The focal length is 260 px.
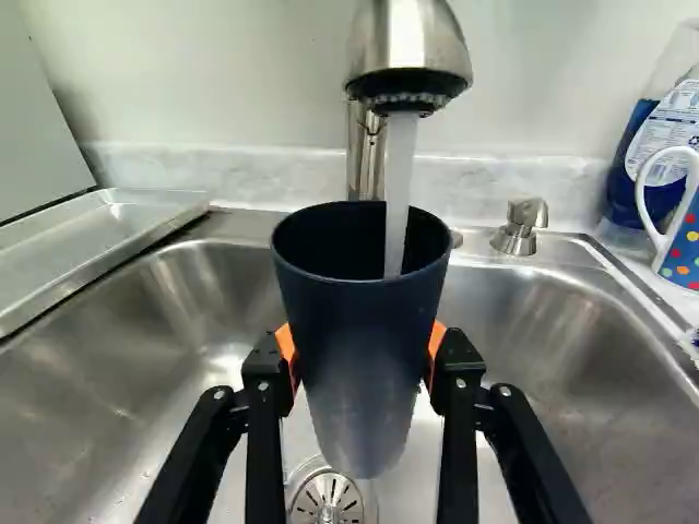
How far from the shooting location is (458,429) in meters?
0.103

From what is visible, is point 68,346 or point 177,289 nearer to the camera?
point 68,346

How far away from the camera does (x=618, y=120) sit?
33.2 cm

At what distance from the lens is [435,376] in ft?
0.438

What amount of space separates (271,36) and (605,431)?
0.598 m

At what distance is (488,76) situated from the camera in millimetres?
332

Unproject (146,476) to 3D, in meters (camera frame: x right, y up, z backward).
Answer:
(-0.251, -0.241, -0.302)

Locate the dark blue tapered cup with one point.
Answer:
(371, 360)

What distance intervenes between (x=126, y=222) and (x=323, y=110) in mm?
355

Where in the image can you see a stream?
(399, 175)

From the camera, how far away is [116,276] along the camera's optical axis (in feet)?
0.946

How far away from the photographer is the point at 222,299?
1.273 ft

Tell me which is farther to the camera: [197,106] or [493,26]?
[197,106]

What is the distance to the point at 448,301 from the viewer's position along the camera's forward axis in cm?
33.4

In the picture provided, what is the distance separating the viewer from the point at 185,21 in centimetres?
34.9

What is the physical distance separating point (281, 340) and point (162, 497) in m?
0.073

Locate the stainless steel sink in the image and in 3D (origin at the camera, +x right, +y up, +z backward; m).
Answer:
(535, 338), at (0.210, -0.078, -0.310)

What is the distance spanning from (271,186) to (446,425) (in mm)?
430

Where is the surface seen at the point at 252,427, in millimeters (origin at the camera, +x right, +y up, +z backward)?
(-43, -62, -105)

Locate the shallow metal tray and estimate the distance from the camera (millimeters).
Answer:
[104,235], 370 millimeters

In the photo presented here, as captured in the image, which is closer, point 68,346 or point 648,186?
point 68,346

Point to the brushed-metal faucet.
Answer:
(404, 38)
